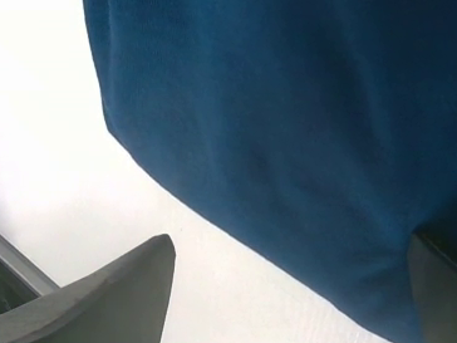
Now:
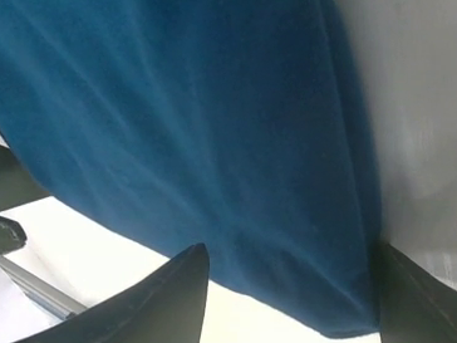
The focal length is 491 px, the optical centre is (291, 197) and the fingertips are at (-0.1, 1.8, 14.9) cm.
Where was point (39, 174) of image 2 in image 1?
[125, 111]
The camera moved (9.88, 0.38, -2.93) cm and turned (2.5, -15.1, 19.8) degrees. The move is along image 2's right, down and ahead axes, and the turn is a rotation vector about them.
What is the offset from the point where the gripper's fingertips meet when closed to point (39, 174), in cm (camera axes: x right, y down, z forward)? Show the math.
Same point in image 1: (125, 111)
Lens distortion: small
Without the rotation = (125, 111) rotated by (-2.5, 15.1, -19.8) degrees = (244, 173)
Shift in x = 244 - 39 = 205 px
Pixels from centre = 244 - 291 = -47 px
Depth = (focal length * move right - pixels from centre * move ahead) / shift = (491 * 9.88 - (-47) * (-2.93)) / 205 = (4851.08 - 137.71) / 205 = 4713.37 / 205 = 23.0 cm
Right of the camera = (x - centre x) * depth / focal length = (39 - 291) * 23.0 / 491 = -11.8 cm
Down from the camera = (y - centre y) * depth / focal length = (174 - 197) * 23.0 / 491 = -1.1 cm
From the fingertips = (right, down, depth) - fingertips = (-11.8, -1.1, 23.0) - (-0.1, 1.8, 14.9) = (-11.7, -2.9, 8.1) cm
Is that point where the fingertips would close? no
